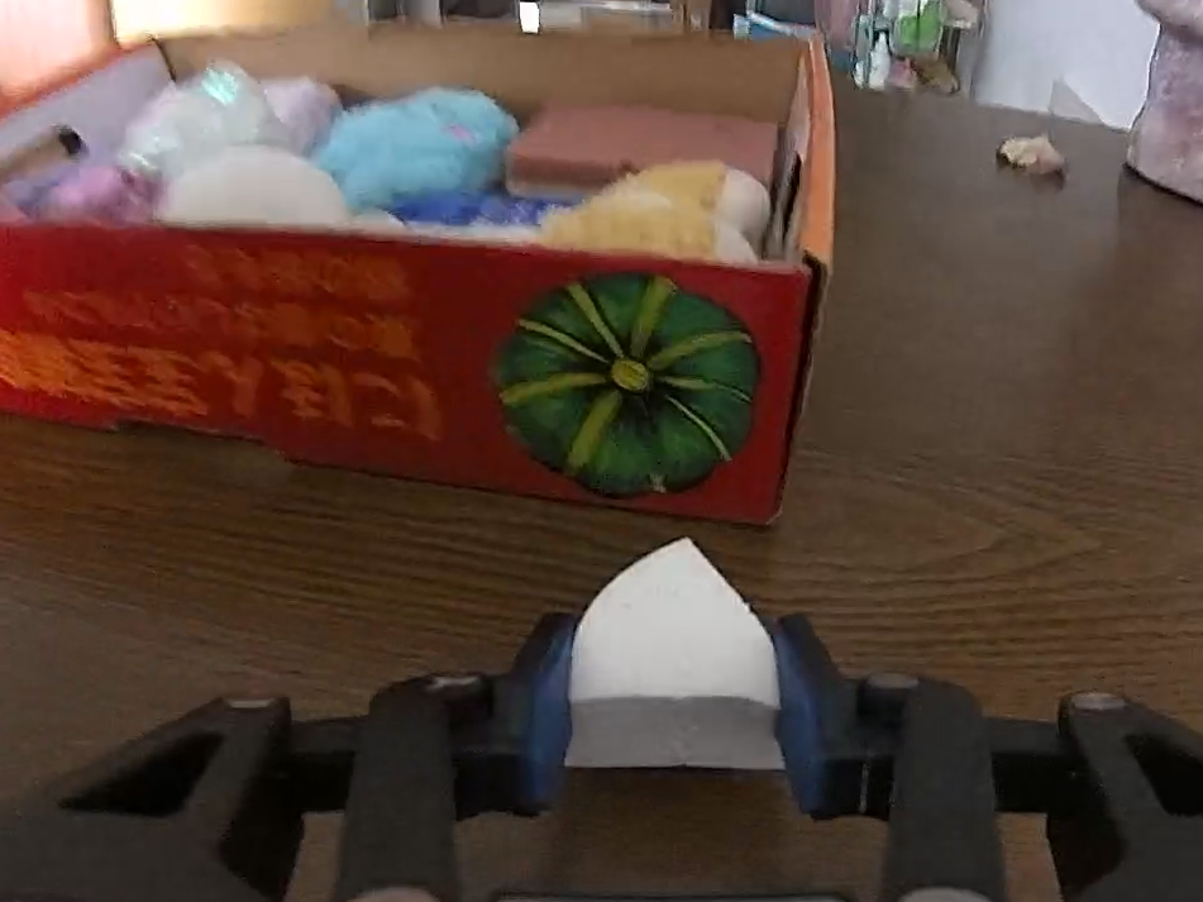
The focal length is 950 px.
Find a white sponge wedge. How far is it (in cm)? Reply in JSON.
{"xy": [676, 664], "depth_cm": 12.5}
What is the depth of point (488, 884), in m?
0.146
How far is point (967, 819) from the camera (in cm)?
7.3
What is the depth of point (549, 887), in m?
0.147
